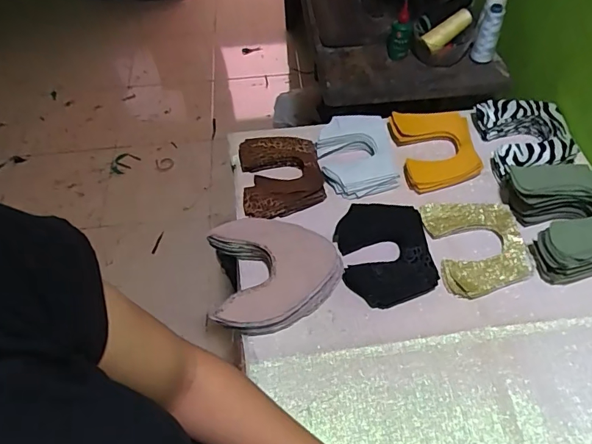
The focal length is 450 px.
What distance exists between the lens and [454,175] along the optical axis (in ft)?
2.493

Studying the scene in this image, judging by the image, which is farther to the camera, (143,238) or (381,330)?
(143,238)

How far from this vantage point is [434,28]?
94.1 cm

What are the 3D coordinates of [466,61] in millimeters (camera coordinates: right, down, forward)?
(370, -348, 980)

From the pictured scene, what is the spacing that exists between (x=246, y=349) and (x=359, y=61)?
0.679 meters

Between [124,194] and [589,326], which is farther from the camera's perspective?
[124,194]

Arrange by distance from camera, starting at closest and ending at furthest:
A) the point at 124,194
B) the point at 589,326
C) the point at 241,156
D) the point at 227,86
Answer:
the point at 589,326 → the point at 241,156 → the point at 124,194 → the point at 227,86

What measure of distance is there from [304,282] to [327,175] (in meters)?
0.230

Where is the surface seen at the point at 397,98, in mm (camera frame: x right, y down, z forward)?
(206, -251, 921)

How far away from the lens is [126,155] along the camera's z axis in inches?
74.85

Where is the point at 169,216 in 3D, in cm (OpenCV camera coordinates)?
(-47.5, -2.0, 171.2)

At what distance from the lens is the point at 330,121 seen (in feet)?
2.664

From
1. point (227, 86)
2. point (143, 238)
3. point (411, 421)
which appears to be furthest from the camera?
point (227, 86)

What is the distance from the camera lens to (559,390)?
0.558 meters

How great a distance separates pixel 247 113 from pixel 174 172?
0.514 meters

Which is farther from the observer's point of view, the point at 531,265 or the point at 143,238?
the point at 143,238

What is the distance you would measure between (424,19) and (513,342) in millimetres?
689

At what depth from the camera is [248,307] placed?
588 millimetres

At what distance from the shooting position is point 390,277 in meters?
0.637

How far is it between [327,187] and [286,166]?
0.272ft

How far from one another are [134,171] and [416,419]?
163.9 cm

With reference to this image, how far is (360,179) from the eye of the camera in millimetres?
742

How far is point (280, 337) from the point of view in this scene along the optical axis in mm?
620
